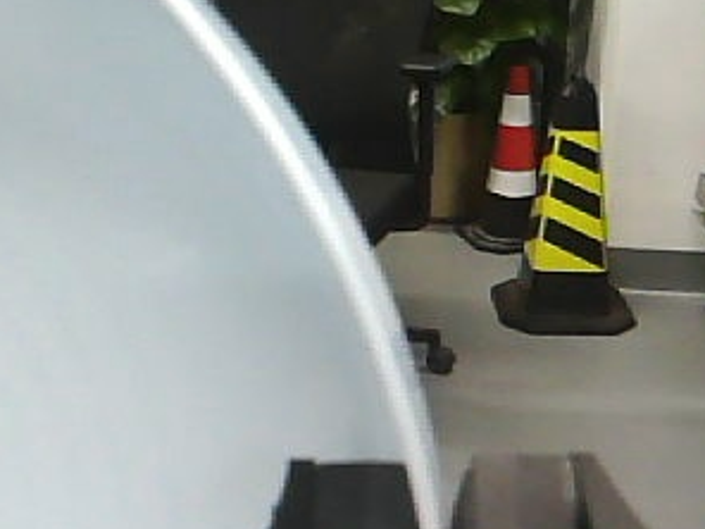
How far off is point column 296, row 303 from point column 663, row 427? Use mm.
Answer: 2380 millimeters
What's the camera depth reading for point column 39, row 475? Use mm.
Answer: 153 millimeters
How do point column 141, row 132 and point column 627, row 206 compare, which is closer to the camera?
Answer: point column 141, row 132
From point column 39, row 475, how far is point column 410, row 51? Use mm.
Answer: 2303 millimeters
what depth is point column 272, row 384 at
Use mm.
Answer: 134 millimeters
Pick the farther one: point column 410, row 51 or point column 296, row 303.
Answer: point column 410, row 51
